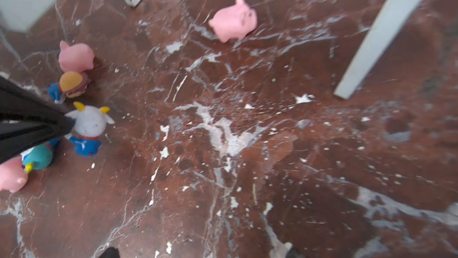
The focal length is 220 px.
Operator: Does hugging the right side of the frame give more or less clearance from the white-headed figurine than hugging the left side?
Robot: more
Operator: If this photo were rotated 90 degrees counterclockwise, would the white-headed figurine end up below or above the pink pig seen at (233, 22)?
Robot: below
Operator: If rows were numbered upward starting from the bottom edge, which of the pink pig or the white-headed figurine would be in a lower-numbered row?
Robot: the white-headed figurine
